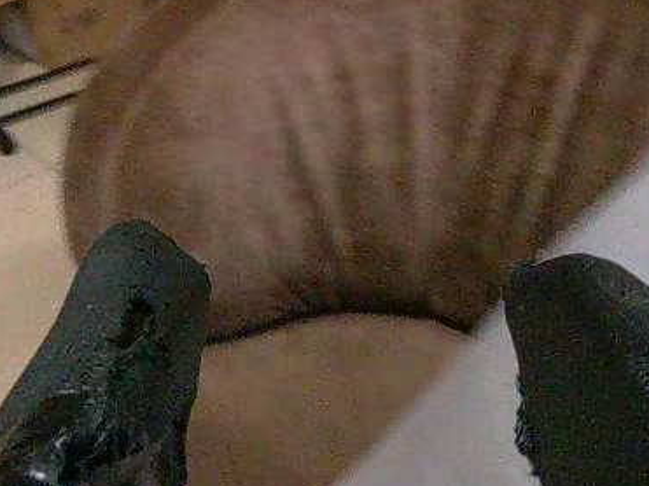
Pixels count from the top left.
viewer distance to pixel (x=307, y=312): 662 mm
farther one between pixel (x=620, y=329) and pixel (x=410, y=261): pixel (x=410, y=261)
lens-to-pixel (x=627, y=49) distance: 514 mm
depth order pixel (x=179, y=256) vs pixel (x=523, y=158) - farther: pixel (x=523, y=158)
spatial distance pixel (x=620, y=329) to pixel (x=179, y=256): 52 mm
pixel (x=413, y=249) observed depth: 620 mm
